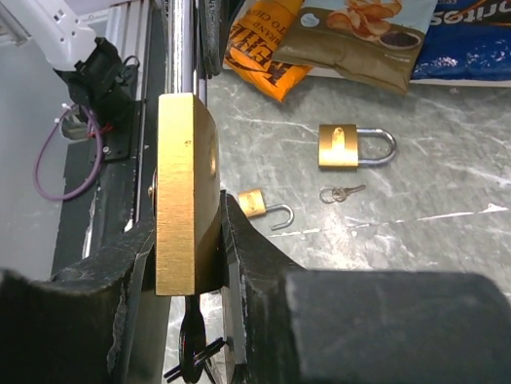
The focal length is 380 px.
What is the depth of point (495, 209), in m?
0.44
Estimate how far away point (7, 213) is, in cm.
61.0
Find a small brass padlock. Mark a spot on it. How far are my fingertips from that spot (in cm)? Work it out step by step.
Where the fingertips would meet: at (196, 203), depth ≈ 14.9 cm
Small brass padlock: at (338, 138), depth ≈ 52.0 cm
Ahead = object depth − fingertip depth = 52.0 − 14.9 = 37.1 cm
Right of the fingertips ≈ 17.9 cm
Down from the fingertips ≈ -4.2 cm
Total distance = √(ahead² + right² + down²) = √(37.1² + 17.9² + (-4.2)²) = 41.4 cm
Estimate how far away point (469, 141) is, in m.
0.49
